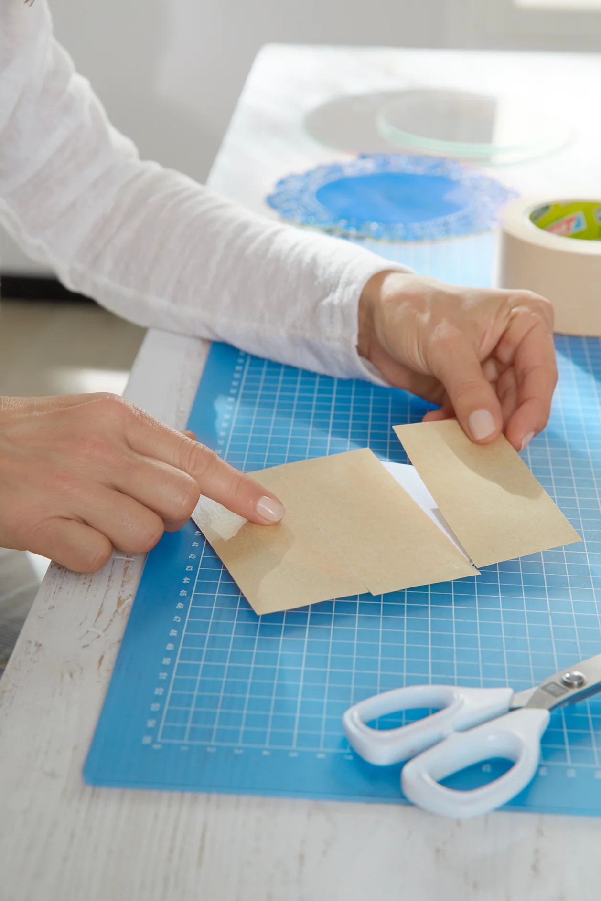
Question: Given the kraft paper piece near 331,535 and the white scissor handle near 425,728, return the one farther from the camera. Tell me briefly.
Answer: The kraft paper piece sits farther back.

